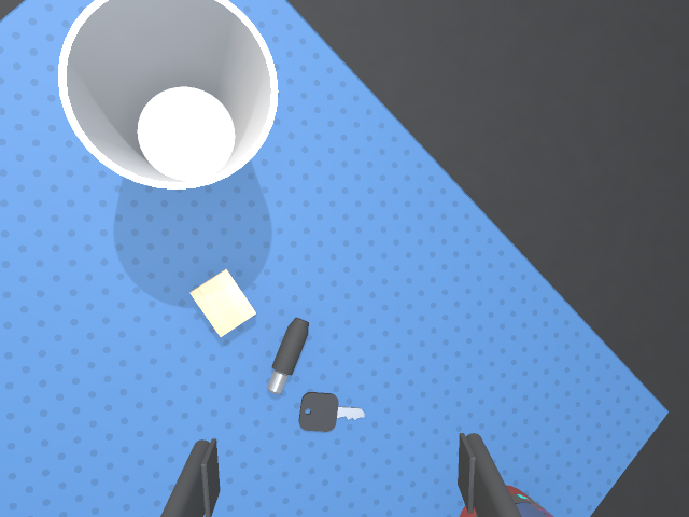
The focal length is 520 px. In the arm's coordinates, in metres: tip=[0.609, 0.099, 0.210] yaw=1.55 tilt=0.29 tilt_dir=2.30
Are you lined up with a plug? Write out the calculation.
Plug: at (287, 354)
Going straight down, the gripper lands at: (284, 364)
Gap right in the image ≈ 0.003 m
Gap up in the image ≈ 0.005 m
Image right, in the arm's axes = (cos(yaw), sin(yaw)) = (cos(1.55), sin(1.55)) = (0.021, 1.000)
Image up, in the arm's axes = (-sin(yaw), cos(yaw)) = (-1.000, 0.021)
Move = gap right × image right + gap up × image up = 0.003 × (0.021, 1.000) + 0.005 × (-1.000, 0.021) = (-0.005, 0.003) m
Goal = tip + move = (0.609, 0.099) + (-0.005, 0.003) = (0.604, 0.102) m
Length of the move = √((-0.005)² + 0.003²) = 0.006 m
Lined up (within 0.02 m)? 0.006 < 0.02, so yes
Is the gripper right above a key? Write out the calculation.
Key: at (324, 411)
Going straight down, the gripper lands at: (284, 364)
Gap right in the image ≈ 0.027 m
Gap up in the image ≈ -0.034 m
Image right, in the arm's axes = (cos(yaw), sin(yaw)) = (cos(1.55), sin(1.55)) = (0.021, 1.000)
Image up, in the arm's axes = (-sin(yaw), cos(yaw)) = (-1.000, 0.021)
Move = gap right × image right + gap up × image up = 0.027 × (0.021, 1.000) + (-0.034) × (-1.000, 0.021) = (0.035, 0.026) m
Goal = tip + move = (0.609, 0.099) + (0.035, 0.026) = (0.644, 0.125) m
Length of the move = √(0.035² + 0.026²) = 0.044 m
Lined up (within 0.02 m)? 0.044 ≥ 0.02, so no
